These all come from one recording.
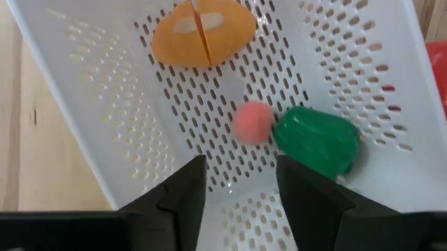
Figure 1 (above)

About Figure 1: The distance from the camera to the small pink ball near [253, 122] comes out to 0.156m.
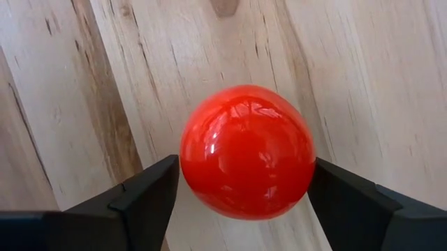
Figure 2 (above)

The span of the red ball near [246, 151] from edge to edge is 0.054m.
